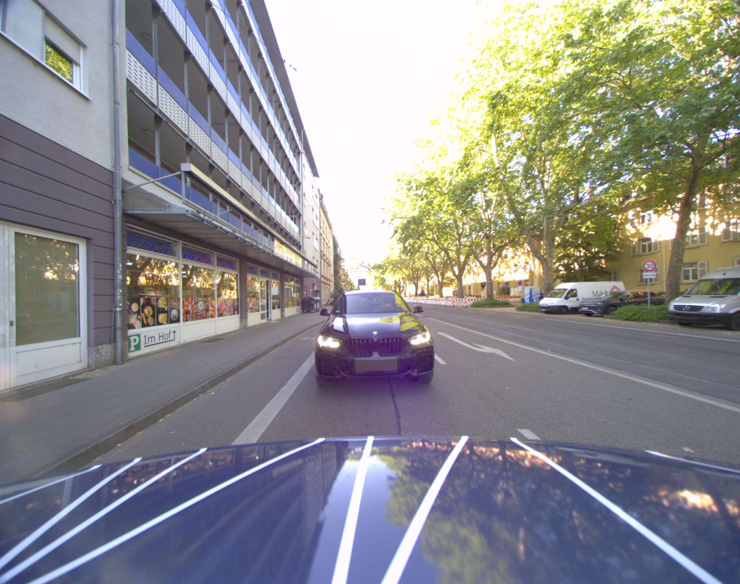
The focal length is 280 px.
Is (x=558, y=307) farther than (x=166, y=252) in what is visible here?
Yes

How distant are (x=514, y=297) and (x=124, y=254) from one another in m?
43.4

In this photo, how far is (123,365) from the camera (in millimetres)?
5887

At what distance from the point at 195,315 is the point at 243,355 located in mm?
2530

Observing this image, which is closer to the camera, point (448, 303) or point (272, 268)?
point (272, 268)

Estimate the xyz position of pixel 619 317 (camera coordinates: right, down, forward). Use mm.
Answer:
(13971, 1441, 15438)

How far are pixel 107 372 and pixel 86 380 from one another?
0.42m

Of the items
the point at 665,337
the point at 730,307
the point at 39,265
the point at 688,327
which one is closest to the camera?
the point at 39,265

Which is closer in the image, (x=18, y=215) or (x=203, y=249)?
(x=18, y=215)

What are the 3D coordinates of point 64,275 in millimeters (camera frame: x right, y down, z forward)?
(-5351, -278, 4910)

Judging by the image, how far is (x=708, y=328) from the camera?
1247 cm

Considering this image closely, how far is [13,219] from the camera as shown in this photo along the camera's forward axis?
4083mm

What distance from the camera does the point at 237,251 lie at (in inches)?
389

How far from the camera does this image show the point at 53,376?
4.63 metres

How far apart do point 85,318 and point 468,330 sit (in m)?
12.1

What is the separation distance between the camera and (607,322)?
15.5 metres

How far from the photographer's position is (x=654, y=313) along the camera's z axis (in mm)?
13878

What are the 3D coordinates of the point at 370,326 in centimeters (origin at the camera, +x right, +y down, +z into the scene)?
(2, 62, 489)

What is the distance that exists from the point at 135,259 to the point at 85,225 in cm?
135

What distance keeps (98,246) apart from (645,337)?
15.5m

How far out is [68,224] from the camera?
4826 millimetres

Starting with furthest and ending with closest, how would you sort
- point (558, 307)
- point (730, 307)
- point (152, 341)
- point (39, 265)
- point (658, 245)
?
1. point (658, 245)
2. point (558, 307)
3. point (730, 307)
4. point (152, 341)
5. point (39, 265)

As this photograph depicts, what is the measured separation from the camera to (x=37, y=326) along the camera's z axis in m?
4.46
